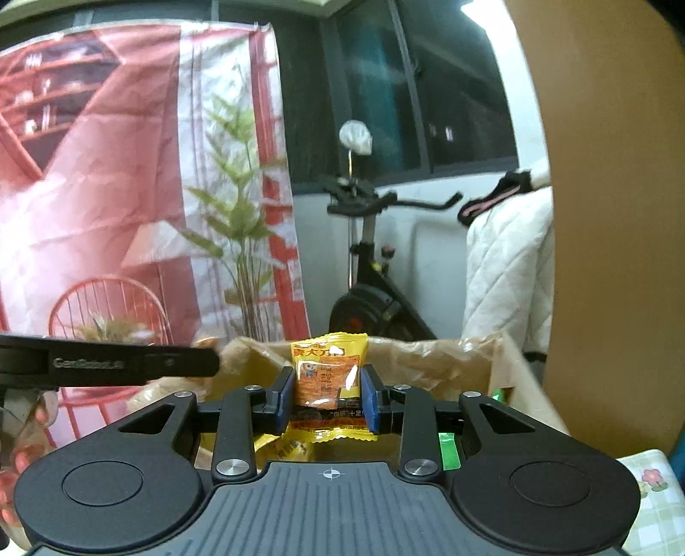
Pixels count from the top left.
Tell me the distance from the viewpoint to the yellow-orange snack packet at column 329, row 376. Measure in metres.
0.13 m.

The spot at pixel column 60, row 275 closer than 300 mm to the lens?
No.

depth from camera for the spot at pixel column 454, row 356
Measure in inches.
11 in.

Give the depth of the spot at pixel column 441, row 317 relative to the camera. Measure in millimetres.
1304 mm.

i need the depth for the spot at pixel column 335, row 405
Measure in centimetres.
12 cm.

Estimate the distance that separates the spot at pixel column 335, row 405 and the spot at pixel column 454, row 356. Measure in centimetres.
20 cm.

